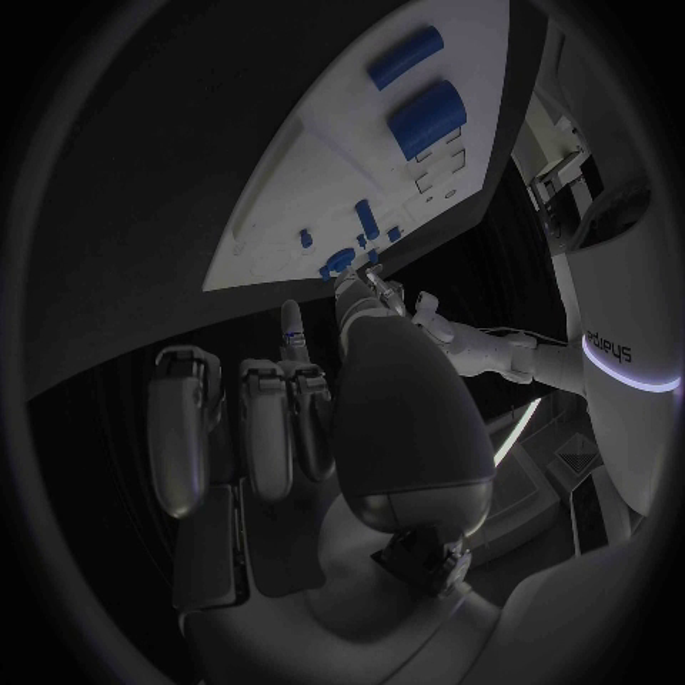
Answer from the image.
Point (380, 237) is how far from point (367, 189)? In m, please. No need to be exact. 0.19 metres.
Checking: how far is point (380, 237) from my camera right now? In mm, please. 364 millimetres.
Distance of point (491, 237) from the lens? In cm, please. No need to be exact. 104 centimetres.
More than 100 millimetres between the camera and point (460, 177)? Yes.
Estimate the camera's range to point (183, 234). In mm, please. 135 millimetres.
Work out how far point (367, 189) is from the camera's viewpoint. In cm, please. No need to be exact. 18 centimetres.
